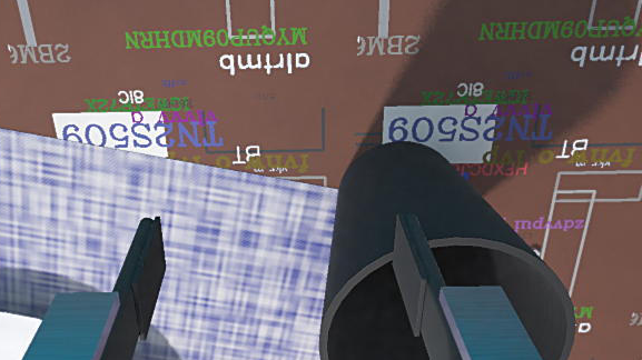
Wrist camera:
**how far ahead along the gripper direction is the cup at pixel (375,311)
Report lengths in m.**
0.057 m

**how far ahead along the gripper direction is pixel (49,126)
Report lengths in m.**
0.120 m

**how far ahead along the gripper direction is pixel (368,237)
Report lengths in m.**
0.020 m

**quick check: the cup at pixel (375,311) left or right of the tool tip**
right

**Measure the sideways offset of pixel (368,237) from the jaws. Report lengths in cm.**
right 3.3 cm

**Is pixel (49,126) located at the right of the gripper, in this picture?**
nope

